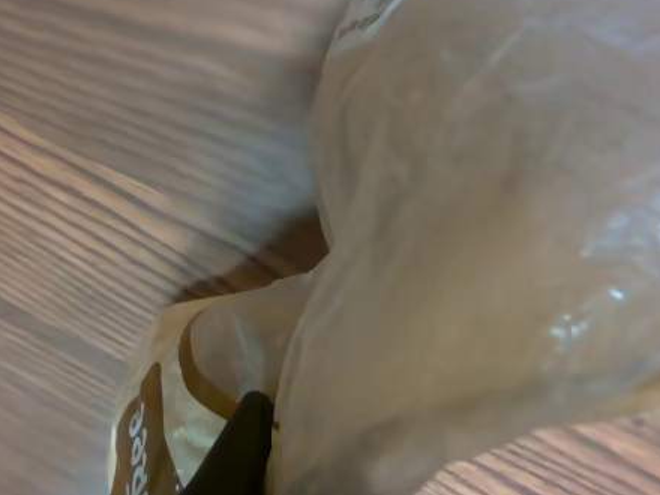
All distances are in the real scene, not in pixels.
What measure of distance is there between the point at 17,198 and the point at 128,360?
0.265ft

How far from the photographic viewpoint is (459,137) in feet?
0.575

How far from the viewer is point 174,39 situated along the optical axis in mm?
173

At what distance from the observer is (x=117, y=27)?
17.3cm

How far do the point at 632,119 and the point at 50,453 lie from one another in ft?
0.879

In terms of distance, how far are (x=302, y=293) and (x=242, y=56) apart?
3.50 inches

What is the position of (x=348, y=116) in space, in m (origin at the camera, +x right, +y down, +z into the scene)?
(0.006, -0.047, 0.175)

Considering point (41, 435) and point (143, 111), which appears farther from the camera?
point (41, 435)

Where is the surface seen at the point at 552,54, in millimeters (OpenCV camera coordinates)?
(73, -64, 168)

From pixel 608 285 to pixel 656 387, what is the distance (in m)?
0.042

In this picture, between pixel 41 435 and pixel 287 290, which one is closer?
pixel 287 290

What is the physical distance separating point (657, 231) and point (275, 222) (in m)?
0.133

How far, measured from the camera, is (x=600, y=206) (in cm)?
17.6

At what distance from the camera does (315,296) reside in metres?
0.172

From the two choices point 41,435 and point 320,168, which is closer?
point 320,168

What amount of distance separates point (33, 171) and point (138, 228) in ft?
0.161

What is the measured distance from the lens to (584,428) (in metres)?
0.191

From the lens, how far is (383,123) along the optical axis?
6.90 inches

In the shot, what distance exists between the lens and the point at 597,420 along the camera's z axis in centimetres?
19.0

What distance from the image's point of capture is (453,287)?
0.184m

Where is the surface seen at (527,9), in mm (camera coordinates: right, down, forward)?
(64, -78, 165)
